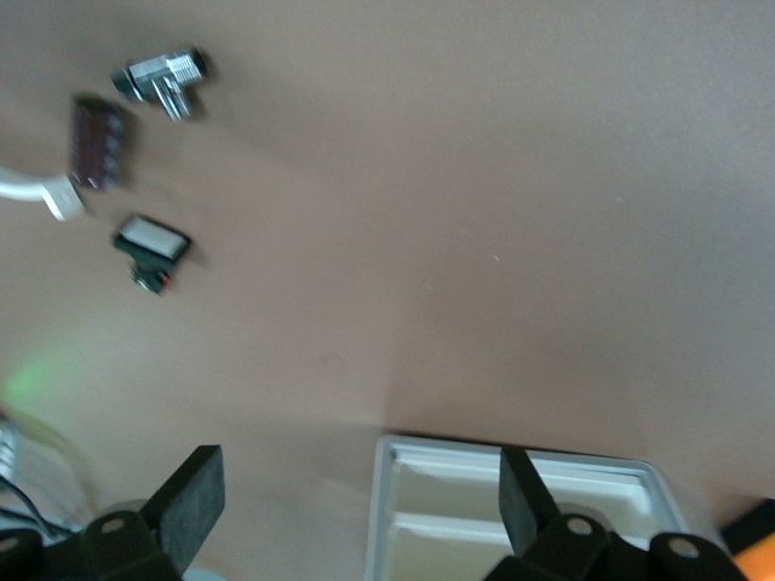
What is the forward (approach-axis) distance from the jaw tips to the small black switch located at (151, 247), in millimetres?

About 208 millimetres, forward only.

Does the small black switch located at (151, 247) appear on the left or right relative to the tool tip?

That's left.

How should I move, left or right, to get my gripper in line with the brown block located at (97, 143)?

The answer is left.

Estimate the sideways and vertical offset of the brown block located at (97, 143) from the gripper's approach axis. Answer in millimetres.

Aligning the claw with the brown block located at (97, 143) in gripper coordinates takes 196 millimetres to the left and 154 millimetres up.

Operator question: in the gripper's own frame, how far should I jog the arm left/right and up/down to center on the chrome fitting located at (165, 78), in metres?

The alignment correction needed for the chrome fitting located at (165, 78) in the tool frame is 0.136 metres to the left and 0.191 metres up.

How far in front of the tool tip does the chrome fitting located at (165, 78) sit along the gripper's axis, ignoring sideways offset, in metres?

The chrome fitting located at (165, 78) is 0.154 metres ahead.

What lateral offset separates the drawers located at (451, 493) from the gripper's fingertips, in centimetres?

7.4 centimetres to the right or so.

